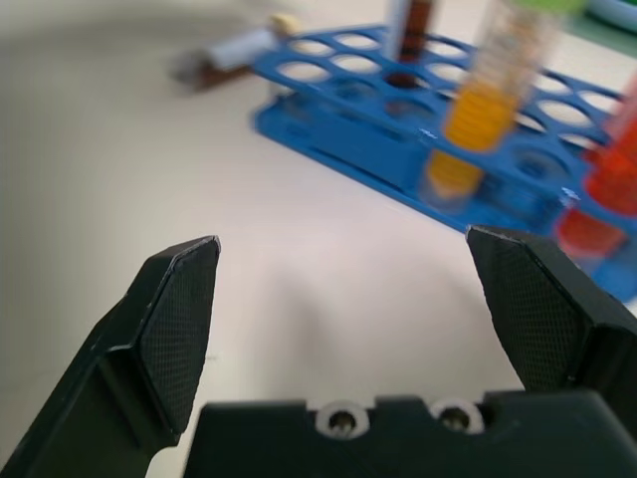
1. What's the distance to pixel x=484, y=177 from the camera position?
Roughly 219 millimetres
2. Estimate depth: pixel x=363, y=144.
Roughly 226 millimetres
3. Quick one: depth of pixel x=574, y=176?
Roughly 193 millimetres
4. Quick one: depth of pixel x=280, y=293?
Roughly 178 millimetres
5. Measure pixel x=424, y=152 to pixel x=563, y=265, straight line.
Roughly 150 millimetres
